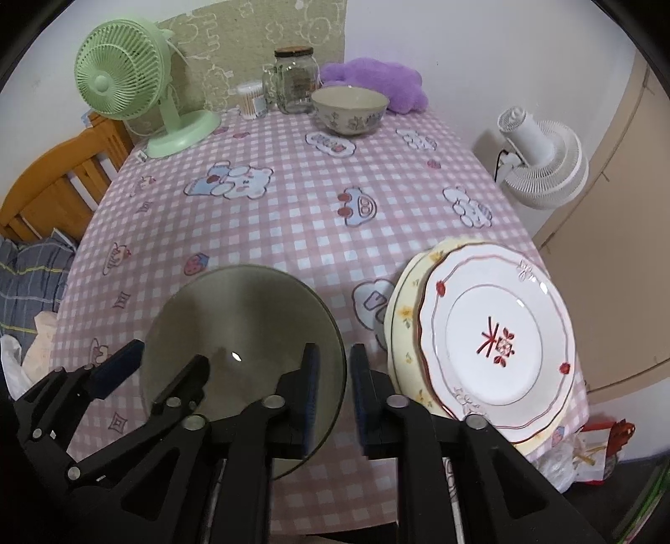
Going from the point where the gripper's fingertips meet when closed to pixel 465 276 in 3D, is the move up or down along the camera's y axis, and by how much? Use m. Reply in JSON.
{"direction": "up", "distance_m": 0.046}

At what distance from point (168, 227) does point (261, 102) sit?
31.2 cm

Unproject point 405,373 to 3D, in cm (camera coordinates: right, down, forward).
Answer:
(5.0, 6.0, 16.8)

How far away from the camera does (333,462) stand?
0.561 ft

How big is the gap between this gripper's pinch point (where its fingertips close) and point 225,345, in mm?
81

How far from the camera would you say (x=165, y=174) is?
0.339 meters

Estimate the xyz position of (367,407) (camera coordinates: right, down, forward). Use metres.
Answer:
(0.011, 0.039, 0.077)

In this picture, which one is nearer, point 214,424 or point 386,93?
point 214,424

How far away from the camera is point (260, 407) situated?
75 mm

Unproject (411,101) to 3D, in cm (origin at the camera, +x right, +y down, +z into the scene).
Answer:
(16.0, -38.0, 41.0)

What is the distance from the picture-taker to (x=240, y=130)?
0.394m

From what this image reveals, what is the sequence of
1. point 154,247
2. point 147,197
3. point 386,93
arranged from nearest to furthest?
point 154,247, point 147,197, point 386,93

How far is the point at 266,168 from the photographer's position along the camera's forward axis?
33.1cm

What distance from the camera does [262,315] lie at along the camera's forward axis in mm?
160

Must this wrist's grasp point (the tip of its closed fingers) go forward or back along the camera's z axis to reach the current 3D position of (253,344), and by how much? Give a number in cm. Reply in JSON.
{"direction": "forward", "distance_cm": 3.5}

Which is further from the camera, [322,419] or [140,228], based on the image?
[140,228]

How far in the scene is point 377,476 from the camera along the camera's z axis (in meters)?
0.165

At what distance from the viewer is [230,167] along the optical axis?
0.336 meters

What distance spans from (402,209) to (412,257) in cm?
7.2

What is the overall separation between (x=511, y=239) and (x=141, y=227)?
1.673 ft

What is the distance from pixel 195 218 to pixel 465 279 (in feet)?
1.026

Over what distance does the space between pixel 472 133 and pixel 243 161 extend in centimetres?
65.8

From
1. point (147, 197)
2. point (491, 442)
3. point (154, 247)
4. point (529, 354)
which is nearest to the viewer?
point (491, 442)

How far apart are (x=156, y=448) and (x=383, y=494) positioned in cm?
18.5

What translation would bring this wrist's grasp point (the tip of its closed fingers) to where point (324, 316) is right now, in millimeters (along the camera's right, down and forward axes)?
(-5, -20, 9)

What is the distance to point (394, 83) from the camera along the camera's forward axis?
384mm

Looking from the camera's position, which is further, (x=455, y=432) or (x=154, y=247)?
(x=154, y=247)
